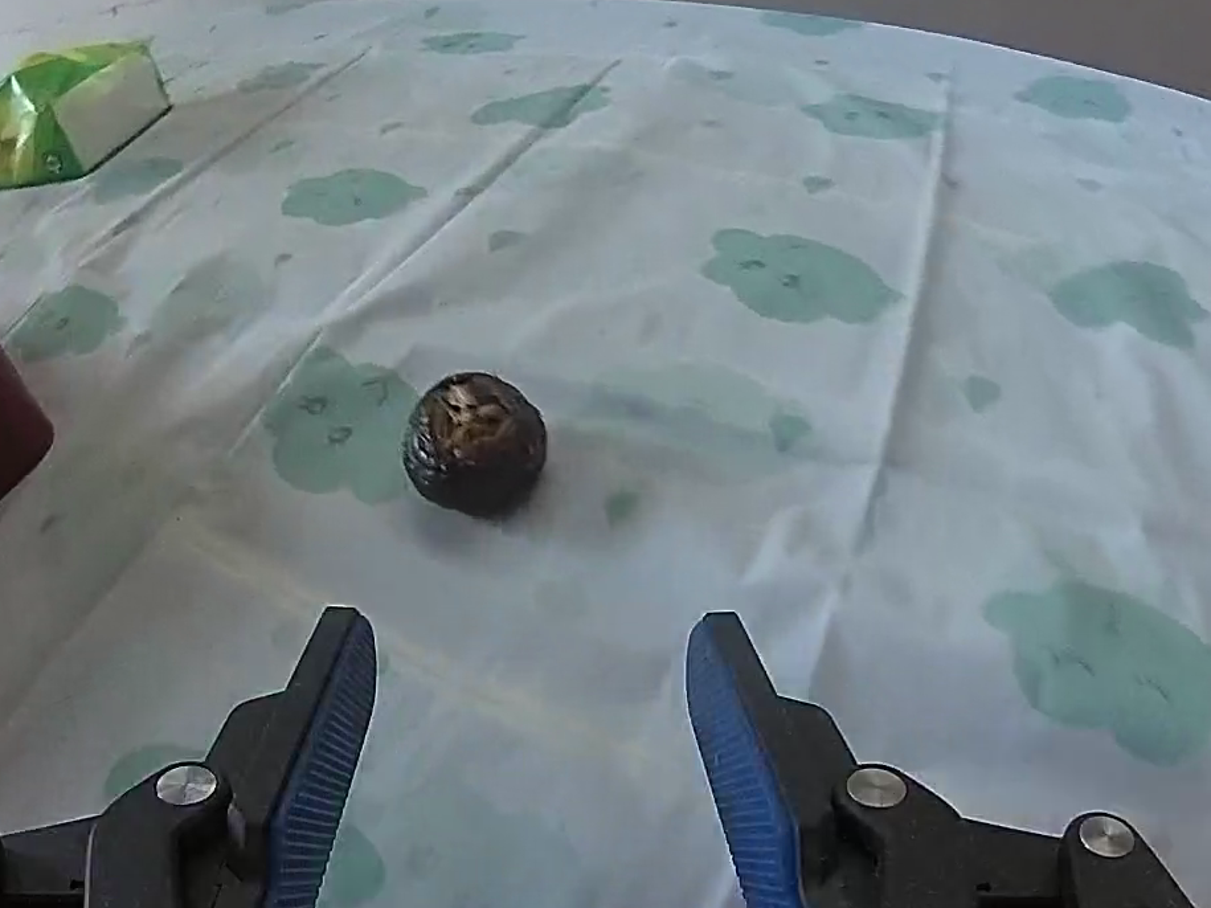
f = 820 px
Operator: To grasp the dark fruit at <474, 438>, what opening width is needed?
Robot: 3.5 cm
Operator: Which is at a greater distance from the camera, the green tissue pack or the dark fruit at <474, 438>?
Robot: the green tissue pack
Operator: Estimate, in the real 3D scene, the distance from the dark fruit at <474, 438> to the green tissue pack at <62, 110>.
Robot: 37.5 cm
